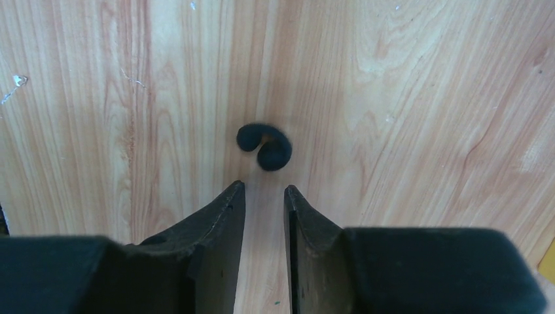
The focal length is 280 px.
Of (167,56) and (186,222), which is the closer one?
(186,222)

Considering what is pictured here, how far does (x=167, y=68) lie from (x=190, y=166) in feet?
0.158

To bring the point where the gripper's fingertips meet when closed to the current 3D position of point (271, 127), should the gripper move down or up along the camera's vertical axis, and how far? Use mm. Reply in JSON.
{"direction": "up", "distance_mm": 32}

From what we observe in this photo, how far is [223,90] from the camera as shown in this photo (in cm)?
12.7

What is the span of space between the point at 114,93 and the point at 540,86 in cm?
21.9

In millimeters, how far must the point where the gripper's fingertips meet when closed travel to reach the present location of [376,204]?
73

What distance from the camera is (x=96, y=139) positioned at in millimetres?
128

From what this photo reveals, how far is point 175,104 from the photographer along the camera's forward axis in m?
0.127

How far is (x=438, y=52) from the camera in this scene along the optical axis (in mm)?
135

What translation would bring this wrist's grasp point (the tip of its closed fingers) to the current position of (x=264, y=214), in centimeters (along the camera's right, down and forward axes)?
(0.0, 1.6, 1.2)

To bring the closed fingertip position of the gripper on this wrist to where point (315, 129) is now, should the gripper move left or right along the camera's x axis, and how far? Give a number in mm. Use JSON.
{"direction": "right", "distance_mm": 27}

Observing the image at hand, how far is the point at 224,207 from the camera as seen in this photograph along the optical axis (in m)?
0.108

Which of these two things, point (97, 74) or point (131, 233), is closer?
point (97, 74)

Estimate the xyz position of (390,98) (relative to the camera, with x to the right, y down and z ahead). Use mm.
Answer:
(59, -29, 142)

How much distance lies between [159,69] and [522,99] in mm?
191

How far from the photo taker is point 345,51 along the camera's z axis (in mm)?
128

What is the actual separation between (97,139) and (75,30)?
4.6 centimetres

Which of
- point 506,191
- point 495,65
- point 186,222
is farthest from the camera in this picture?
point 506,191

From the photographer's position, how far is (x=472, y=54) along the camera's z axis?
13.9cm

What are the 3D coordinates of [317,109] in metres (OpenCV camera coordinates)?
(0.021, -0.023, 0.138)

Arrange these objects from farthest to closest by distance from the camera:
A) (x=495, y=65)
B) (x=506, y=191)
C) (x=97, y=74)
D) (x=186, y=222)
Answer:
(x=506, y=191) > (x=495, y=65) > (x=97, y=74) > (x=186, y=222)

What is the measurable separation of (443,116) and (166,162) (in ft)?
0.485

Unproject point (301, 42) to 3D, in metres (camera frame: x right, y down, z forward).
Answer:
(0.012, -0.050, 0.124)

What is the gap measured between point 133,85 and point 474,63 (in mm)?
165

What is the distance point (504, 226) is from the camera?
0.660ft

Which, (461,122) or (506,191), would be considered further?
(506,191)

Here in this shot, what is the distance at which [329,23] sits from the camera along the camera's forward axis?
0.399 feet
